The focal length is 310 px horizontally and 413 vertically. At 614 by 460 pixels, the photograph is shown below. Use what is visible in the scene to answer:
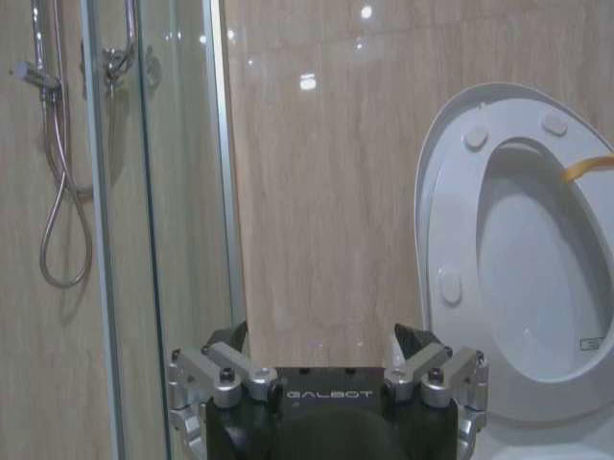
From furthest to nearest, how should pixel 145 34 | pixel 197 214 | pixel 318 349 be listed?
1. pixel 318 349
2. pixel 197 214
3. pixel 145 34

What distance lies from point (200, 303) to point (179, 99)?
0.333 m

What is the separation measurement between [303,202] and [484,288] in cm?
47.3

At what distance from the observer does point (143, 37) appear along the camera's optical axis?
50.8cm

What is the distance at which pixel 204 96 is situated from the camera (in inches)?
32.15

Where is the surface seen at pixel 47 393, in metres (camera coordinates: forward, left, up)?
(0.906, 0.769, -0.352)

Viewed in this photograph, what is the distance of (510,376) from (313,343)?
48.8 centimetres

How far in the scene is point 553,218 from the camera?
0.569 m

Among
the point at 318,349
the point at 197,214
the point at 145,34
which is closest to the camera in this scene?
the point at 145,34

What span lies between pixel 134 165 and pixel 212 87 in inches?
18.11

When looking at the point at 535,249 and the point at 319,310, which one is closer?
the point at 535,249

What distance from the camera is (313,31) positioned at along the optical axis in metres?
0.893

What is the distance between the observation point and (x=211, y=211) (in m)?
0.802

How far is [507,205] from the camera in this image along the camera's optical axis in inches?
23.14

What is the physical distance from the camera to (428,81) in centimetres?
86.4

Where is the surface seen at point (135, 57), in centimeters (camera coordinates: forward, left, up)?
(48.9, 27.5, 21.0)

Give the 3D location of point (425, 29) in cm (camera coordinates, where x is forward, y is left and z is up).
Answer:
(87.3, -32.8, 43.4)

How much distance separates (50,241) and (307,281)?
30.62 inches

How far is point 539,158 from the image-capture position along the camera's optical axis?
0.552 m

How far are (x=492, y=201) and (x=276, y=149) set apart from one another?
1.797 feet

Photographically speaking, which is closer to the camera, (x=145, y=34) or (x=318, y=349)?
(x=145, y=34)

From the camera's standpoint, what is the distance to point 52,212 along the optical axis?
909 mm

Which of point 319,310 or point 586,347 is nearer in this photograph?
point 586,347
